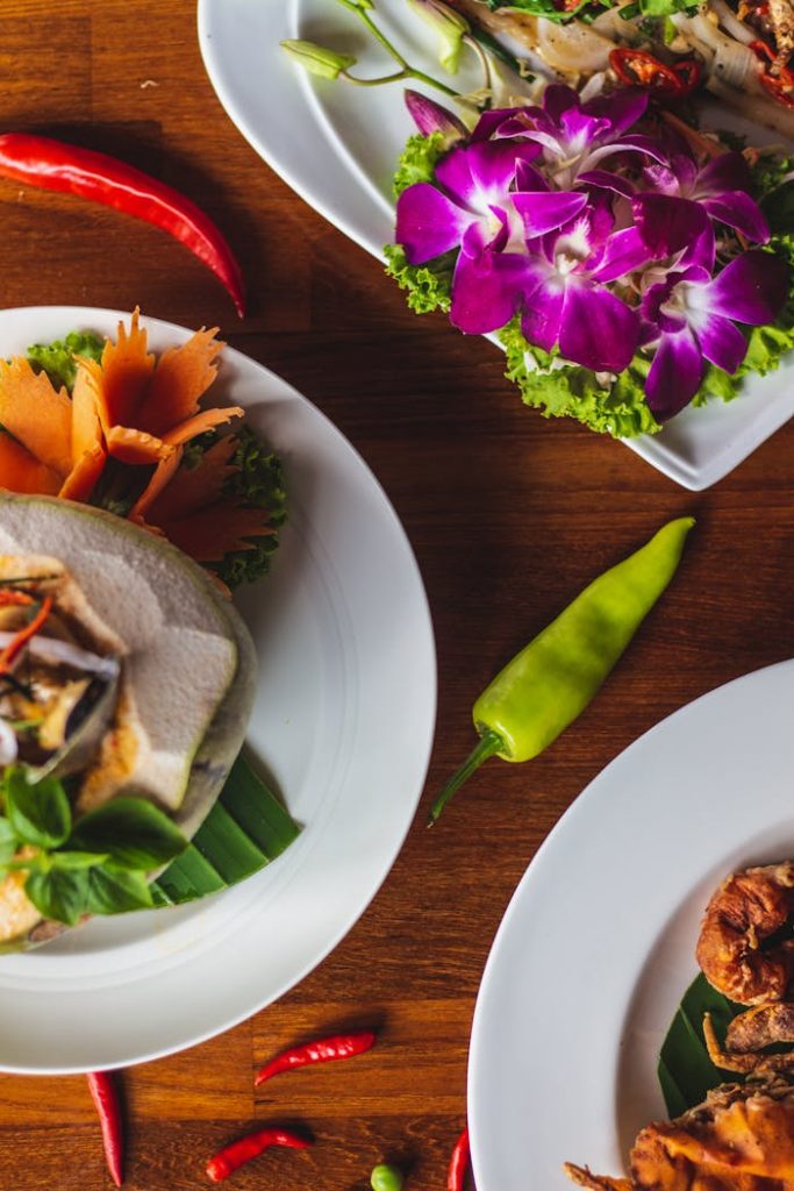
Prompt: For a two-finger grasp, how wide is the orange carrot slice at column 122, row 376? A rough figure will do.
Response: 2 centimeters.

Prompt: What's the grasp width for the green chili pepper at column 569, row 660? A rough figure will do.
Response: 3 centimeters.

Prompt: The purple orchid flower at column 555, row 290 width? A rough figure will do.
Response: 6 centimeters.

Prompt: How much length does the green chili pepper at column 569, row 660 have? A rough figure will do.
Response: 14 centimeters.

